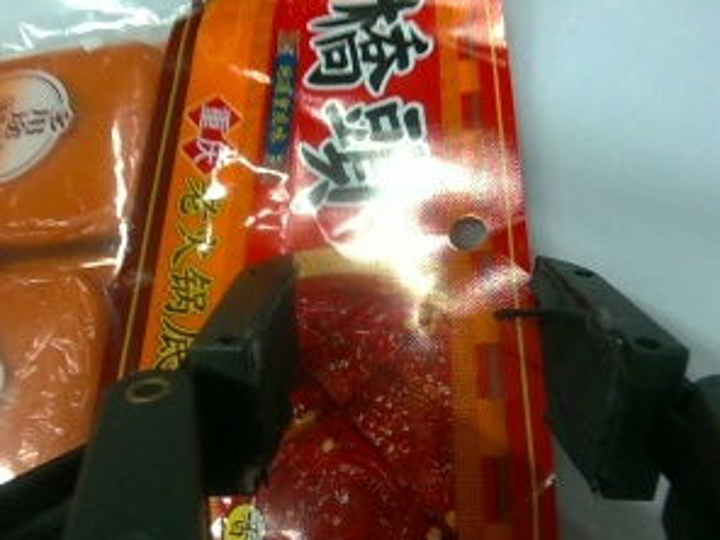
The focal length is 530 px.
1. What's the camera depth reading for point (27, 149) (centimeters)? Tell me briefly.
Close to 14 centimeters.
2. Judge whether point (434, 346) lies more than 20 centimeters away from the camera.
No.
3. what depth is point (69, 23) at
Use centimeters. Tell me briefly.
Depth: 17 centimeters.
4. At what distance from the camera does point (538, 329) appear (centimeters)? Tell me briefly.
10 centimeters.
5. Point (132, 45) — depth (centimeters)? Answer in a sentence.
It's about 15 centimeters away.
